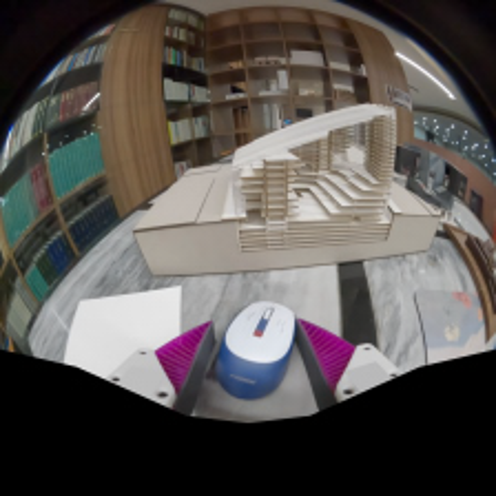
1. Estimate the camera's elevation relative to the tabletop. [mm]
Roughly 194 mm.
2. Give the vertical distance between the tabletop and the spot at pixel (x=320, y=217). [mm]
Roughly 80 mm.
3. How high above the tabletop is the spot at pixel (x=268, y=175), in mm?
Roughly 139 mm.
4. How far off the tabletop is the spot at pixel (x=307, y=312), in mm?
Roughly 0 mm.
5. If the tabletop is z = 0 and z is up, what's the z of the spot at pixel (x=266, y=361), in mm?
Roughly 62 mm.
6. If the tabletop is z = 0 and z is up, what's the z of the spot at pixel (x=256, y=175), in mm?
Roughly 138 mm.
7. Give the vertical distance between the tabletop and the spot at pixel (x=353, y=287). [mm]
Roughly 0 mm.
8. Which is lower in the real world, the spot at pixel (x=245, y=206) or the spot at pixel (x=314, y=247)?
The spot at pixel (x=314, y=247).
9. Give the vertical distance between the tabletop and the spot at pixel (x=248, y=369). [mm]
Roughly 59 mm.
